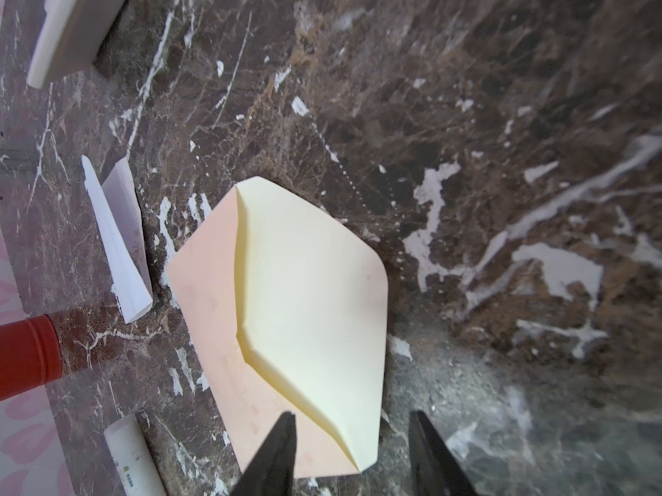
Prompt: If the image is given a quarter turn clockwise, would the white cylindrical glue stick at (136, 468) end up below or above the peach envelope at (277, 281)?
Response: Above.

Prompt: As a shutter curtain closes across the frame starting from the left, which is hidden last, the white cylindrical glue stick at (136, 468) or the peach envelope at (277, 281)?
Response: The peach envelope.

Prompt: Compared with the peach envelope at (277, 281), does the white cylindrical glue stick at (136, 468) need the focus ring turned more toward infinity?
Response: Yes.

